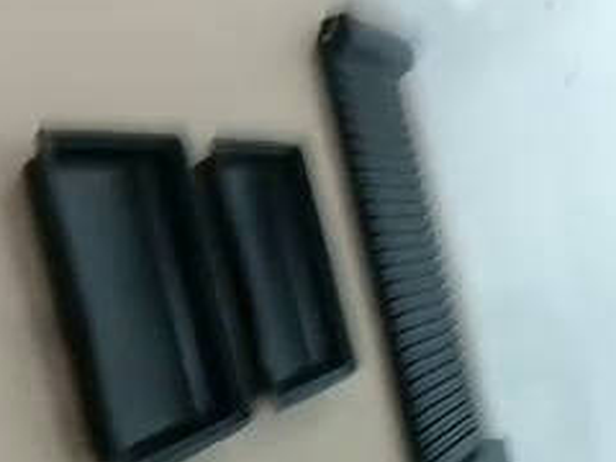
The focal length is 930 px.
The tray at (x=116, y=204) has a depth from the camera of 55 centimetres.
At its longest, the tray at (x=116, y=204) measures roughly 19 centimetres.
